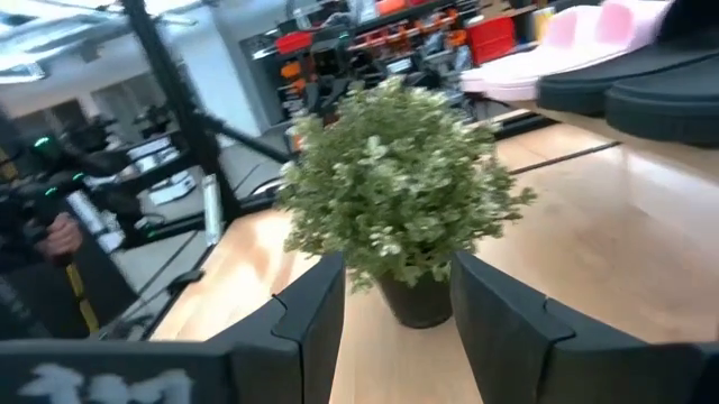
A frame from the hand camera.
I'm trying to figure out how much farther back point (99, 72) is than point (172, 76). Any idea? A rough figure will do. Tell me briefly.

How much farther point (99, 72) is than point (172, 76) from the camera: 3.1 m.

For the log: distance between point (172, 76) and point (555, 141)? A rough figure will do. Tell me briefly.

Point (555, 141) lies at a distance from point (172, 76) of about 0.7 m.

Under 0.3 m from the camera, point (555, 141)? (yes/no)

No

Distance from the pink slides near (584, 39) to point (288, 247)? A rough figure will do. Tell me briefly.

From point (288, 247) to the pink slides near (584, 39) it is 0.4 m.

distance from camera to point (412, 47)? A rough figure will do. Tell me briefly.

Relative to the camera, point (412, 47) sits at a depth of 2.2 m.

